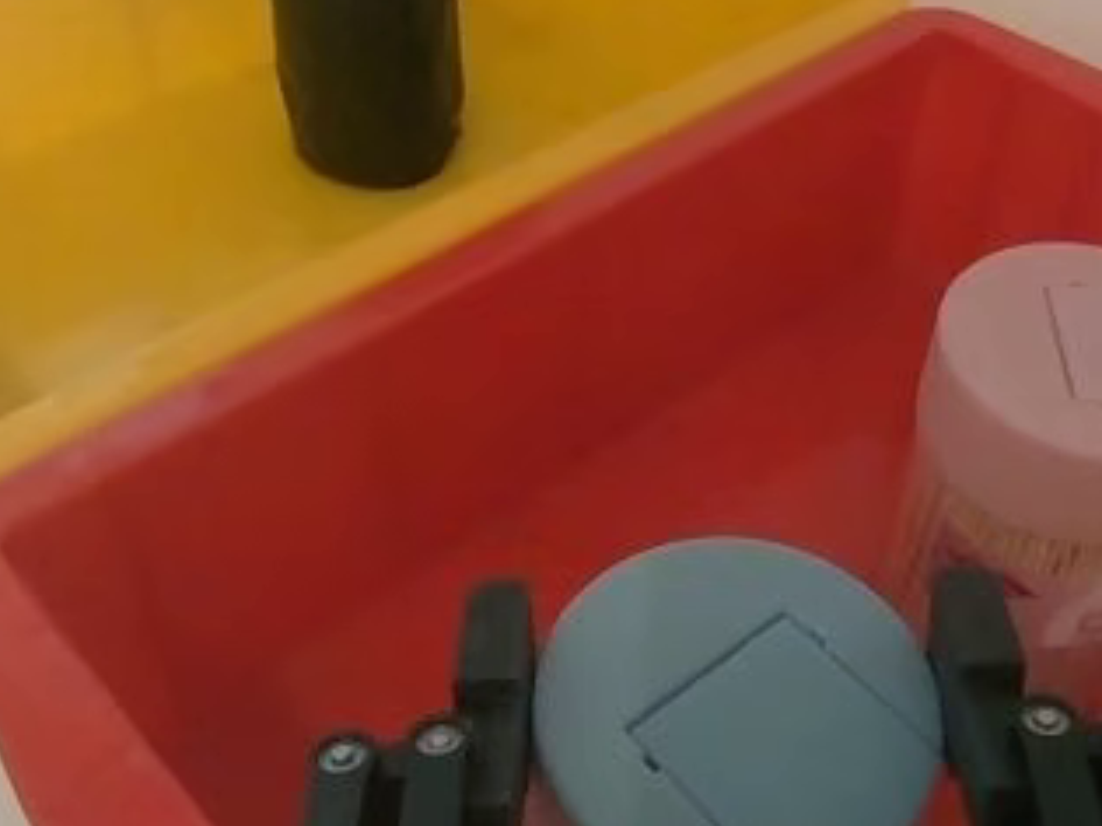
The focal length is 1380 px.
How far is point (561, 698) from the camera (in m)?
0.16
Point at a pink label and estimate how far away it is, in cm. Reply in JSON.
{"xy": [1093, 614], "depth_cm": 21.5}
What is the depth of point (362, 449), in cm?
24.0
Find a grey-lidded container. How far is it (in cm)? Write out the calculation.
Pixel: (736, 715)
Opposite edges: (537, 722), (939, 722)
Apparent size = 939 - 537 = 402 px
Actual size: about 4.6 cm
Distance from the camera = focal length * actual size / apparent size = 1380 * 4.6 / 402 = 15.8 cm
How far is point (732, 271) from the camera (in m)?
0.29
